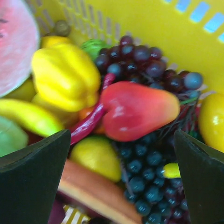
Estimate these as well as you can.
Prompt: Lateral offset direction of the watermelon slice located at (4, 46) relative to the TCP: left or right?
Response: Left.

Prompt: Estimate how far from the lens the watermelon slice located at (4, 46) is. Answer in inches.
Response: Around 9 inches.

Prompt: How far off is the yellow pepper located at (65, 74) from the hand's fingertips (inches)?
Response: Around 4 inches.

Prompt: Does the red pear-like fruit located at (137, 109) sit on the left-hand side of the gripper in this picture?
Response: Nope.

